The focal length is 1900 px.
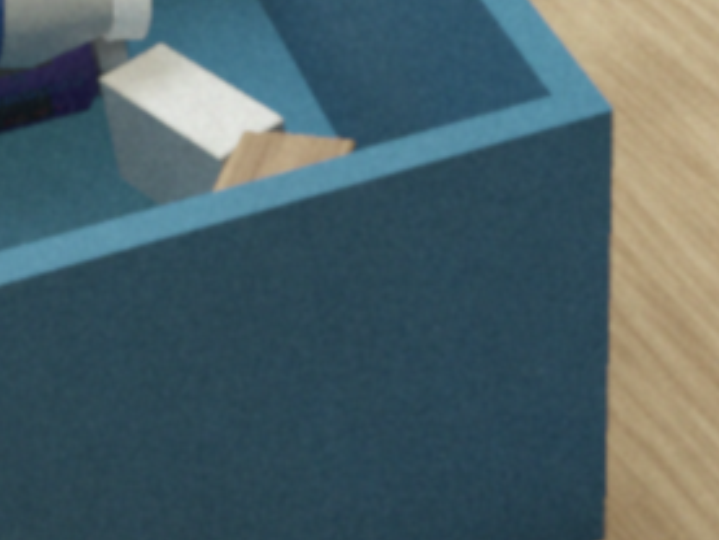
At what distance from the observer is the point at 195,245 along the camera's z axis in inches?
18.23

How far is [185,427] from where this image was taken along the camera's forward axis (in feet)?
1.643

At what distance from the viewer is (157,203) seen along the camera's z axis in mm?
732

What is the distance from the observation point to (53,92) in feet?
2.419

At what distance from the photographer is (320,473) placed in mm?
530

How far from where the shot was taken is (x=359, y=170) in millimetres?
472

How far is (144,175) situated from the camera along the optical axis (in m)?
0.727

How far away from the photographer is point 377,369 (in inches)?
20.16

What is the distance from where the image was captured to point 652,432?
2.060ft
